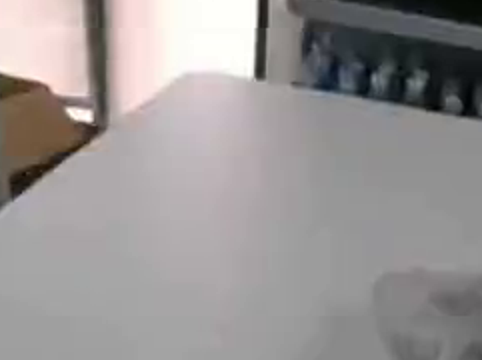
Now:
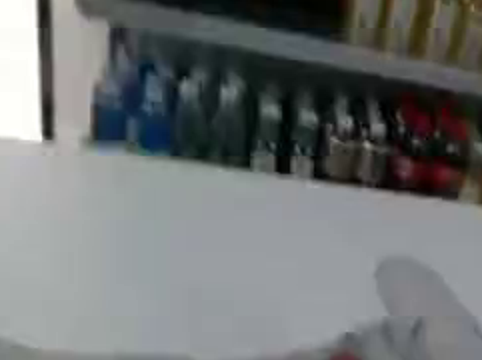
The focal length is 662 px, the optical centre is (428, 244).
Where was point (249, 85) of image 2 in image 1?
[431, 77]
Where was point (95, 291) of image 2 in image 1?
[383, 204]
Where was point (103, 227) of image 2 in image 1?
[375, 158]
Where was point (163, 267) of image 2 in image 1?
[433, 191]
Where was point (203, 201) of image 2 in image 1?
[452, 144]
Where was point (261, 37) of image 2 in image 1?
[449, 29]
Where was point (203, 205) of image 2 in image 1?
[452, 147]
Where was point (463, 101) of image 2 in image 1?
out of view
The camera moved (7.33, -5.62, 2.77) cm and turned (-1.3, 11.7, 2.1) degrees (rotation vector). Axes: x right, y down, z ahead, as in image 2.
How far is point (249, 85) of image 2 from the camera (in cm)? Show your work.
Same point in image 1: (431, 77)
Lens distortion: small
Corrected for the turn = (431, 77) rotated by (1.3, -11.7, -2.1) degrees = (287, 60)
Shift in x = 287 - 249 = 38 px
Pixels from centre = 287 - 428 = -141 px
Depth = (focal length * move right - pixels from centre * move ahead) / shift = (662 * 7.33 - (-141) * 2.77) / 38 = (4852.46 - (-390.57)) / 38 = 5243.03 / 38 = 138.0 cm
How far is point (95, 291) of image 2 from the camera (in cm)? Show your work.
Same point in image 1: (383, 204)
Lens distortion: small
Corrected for the turn = (383, 204) rotated by (1.3, -11.7, -2.1) degrees = (241, 191)
Shift in x = 241 - 95 = 146 px
Pixels from centre = 241 - 428 = -187 px
Depth = (focal length * move right - pixels from centre * move ahead) / shift = (662 * 7.33 - (-187) * 2.77) / 146 = (4852.46 - (-517.99)) / 146 = 5370.45 / 146 = 36.8 cm
